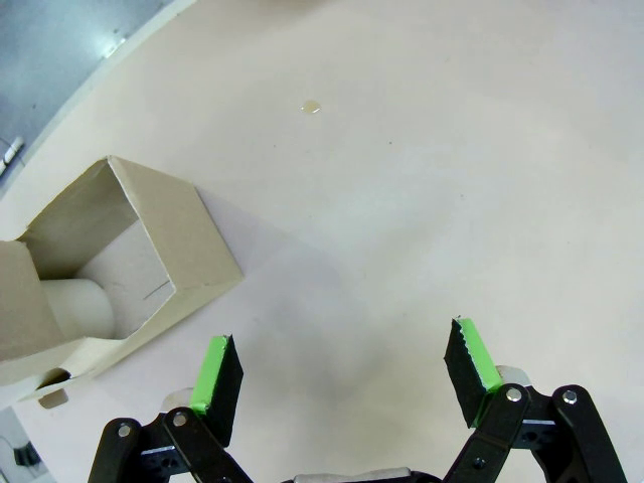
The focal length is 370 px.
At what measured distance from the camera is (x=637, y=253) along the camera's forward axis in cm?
20.6

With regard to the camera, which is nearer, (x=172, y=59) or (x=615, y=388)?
(x=615, y=388)

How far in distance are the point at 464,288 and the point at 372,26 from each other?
0.679ft

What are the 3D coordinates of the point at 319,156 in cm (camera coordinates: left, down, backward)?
(0.2, -6.2, -24.7)

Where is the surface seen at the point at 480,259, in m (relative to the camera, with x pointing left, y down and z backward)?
(-0.105, 0.008, -0.227)

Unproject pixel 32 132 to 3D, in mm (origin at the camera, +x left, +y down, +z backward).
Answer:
(1482, -587, -1378)

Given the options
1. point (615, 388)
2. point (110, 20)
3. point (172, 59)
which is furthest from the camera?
point (110, 20)

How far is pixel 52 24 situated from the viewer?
145.8 cm

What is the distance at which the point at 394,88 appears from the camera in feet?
0.792

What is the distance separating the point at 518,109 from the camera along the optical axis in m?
0.227

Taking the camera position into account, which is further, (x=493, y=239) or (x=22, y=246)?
(x=493, y=239)

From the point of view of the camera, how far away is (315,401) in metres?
0.238

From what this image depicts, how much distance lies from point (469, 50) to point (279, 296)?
0.760 feet

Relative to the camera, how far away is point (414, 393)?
22.8cm

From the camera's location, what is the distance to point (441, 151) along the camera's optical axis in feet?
0.770

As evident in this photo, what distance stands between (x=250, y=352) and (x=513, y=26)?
32.8 cm

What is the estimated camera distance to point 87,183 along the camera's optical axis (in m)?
0.179

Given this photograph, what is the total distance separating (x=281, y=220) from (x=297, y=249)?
2.3 cm

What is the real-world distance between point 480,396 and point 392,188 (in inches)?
6.50

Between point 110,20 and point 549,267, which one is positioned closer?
point 549,267

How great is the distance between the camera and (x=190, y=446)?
0.080 metres

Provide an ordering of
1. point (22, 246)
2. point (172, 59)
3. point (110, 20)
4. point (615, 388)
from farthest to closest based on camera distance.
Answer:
point (110, 20) → point (172, 59) → point (615, 388) → point (22, 246)

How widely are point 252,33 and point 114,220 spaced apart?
185mm
